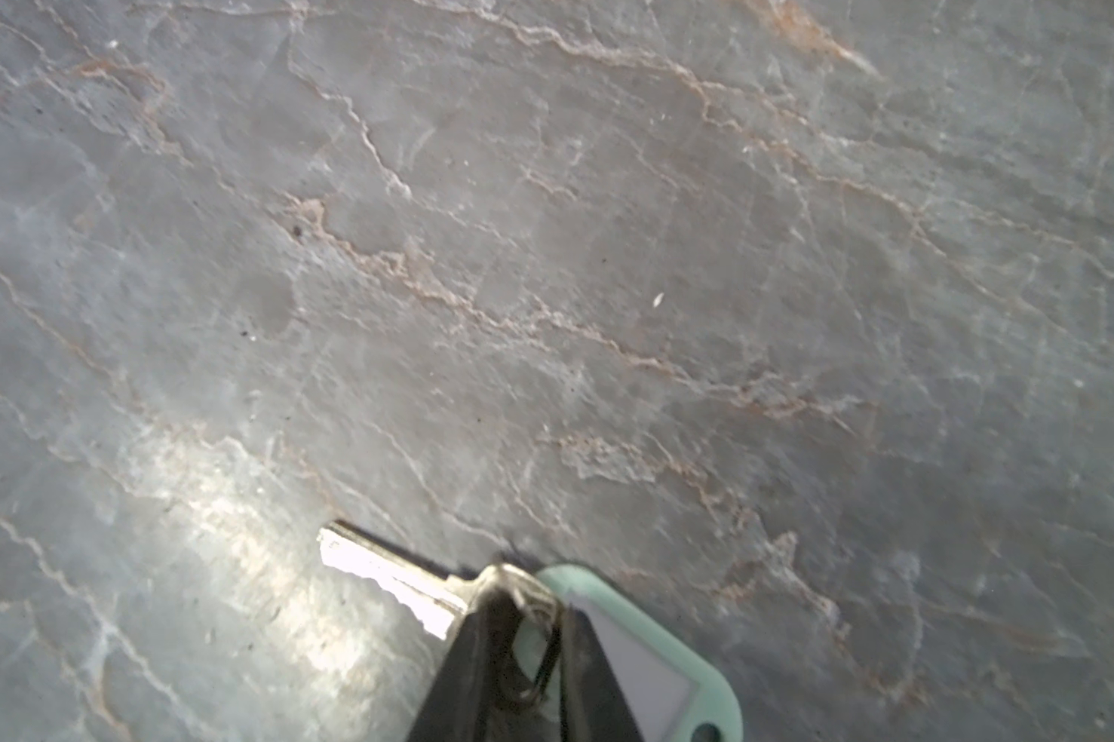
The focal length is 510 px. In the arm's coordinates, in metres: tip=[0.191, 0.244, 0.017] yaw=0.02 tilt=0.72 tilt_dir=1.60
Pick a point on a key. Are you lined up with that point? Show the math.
Key: at (387, 573)
Spot straight below the gripper: (516, 632)
Error right in the image ≈ -0.026 m
Error up in the image ≈ 0.010 m
Image right, in the arm's axes = (cos(yaw), sin(yaw)) = (cos(0.02), sin(0.02)) = (1.000, 0.020)
Image up, in the arm's axes = (-sin(yaw), cos(yaw)) = (-0.020, 1.000)
Move = error right × image right + error up × image up = -0.026 × (1.000, 0.020) + 0.010 × (-0.020, 1.000) = (-0.026, 0.009) m
New position = tip + move = (0.191, 0.244) + (-0.026, 0.009) = (0.165, 0.253) m
Distance to move = √((-0.026)² + 0.009²) = 0.028 m
Lined up (within 0.02 m)? 0.028 ≥ 0.02, so no
